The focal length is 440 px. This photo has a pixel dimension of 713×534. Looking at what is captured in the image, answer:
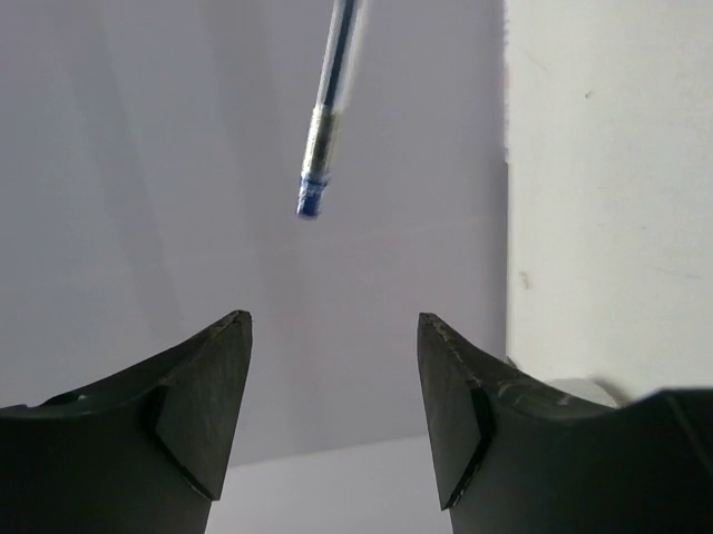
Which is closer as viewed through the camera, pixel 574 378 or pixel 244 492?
pixel 574 378

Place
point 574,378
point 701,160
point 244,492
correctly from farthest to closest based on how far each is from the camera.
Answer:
point 244,492, point 574,378, point 701,160

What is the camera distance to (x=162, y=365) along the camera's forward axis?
9.5 cm

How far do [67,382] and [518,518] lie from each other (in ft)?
2.535

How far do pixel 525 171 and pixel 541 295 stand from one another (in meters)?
0.160

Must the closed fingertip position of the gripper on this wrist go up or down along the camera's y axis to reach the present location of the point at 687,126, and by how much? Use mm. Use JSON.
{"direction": "up", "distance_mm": 121}

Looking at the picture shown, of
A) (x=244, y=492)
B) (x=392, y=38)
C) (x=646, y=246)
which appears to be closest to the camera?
(x=646, y=246)

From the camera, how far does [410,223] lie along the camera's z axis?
2.144 ft

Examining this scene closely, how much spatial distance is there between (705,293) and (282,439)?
64.0cm

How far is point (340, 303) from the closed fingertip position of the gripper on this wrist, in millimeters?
534

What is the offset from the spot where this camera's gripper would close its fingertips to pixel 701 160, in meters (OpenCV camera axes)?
(0.253, -0.094, 0.153)

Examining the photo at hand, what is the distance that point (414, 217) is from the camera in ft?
2.138

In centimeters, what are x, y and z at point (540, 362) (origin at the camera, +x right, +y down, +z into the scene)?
(26.0, 12.3, 58.7)

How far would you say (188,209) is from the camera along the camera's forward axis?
0.607 m

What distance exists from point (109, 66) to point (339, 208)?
0.341 metres

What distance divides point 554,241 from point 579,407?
0.492 m

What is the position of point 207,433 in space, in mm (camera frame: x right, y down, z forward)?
(-34, 39, 105)

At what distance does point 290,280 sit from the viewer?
0.660 m

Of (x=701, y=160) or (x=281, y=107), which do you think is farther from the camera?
(x=281, y=107)

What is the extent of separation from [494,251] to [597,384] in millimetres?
272

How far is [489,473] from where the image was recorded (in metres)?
0.072

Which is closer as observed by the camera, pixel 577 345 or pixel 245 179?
pixel 577 345

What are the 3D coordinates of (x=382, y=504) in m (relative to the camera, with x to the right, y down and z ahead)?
(0.051, 0.348, 0.647)

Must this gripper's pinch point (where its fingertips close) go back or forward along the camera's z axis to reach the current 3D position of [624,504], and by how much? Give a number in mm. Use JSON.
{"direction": "back", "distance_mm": 108}

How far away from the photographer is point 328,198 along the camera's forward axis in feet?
2.049

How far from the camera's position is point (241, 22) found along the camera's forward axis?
540 millimetres

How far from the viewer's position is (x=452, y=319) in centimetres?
71.7
